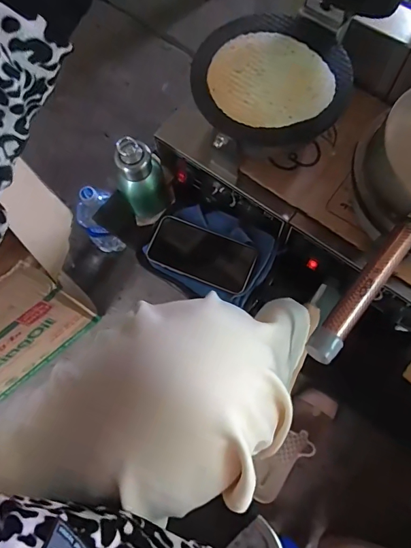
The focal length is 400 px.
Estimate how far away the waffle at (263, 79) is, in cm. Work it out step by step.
Endpoints: (206, 81), (335, 82)
True size ≈ 16.7 cm
Apparent size = sqrt((335 - 206)^2 + (82 - 81)^2) = 129 px
Distance = focal length * true size / apparent size = 400 * 16.7 / 129 = 51.8 cm
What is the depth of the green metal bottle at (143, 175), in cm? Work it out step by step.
Endpoints: (121, 137), (158, 219)
True size ≈ 14.0 cm
Apparent size = sqrt((158 - 121)^2 + (219 - 137)^2) = 90 px
Distance = focal length * true size / apparent size = 400 * 14.0 / 90 = 62.2 cm
